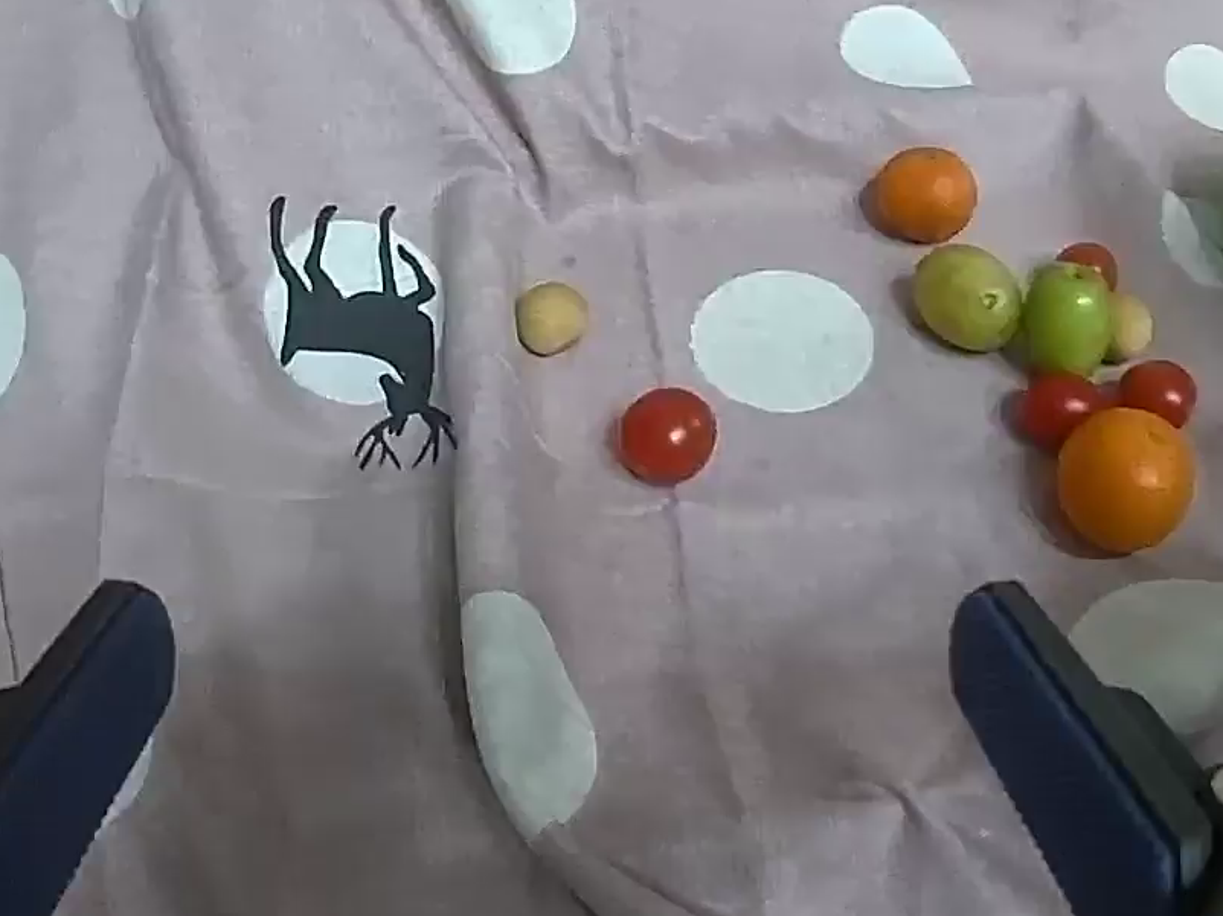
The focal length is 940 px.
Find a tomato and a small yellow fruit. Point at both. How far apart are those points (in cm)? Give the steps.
Tomato: pixel (667, 432), depth ~ 28.7 cm
Small yellow fruit: pixel (549, 314), depth ~ 33.2 cm
Difference in the image plane ~ 5.2 cm
Depth difference = 33.2 - 28.7 = 4.5 cm
Straight-line distance = sqrt(difference in the image plane**2 + depth difference**2) = sqrt(5.2**2 + 4.5**2) = 6.9 cm
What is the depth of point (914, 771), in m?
0.193
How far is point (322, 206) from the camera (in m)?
0.340
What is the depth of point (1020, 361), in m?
0.315
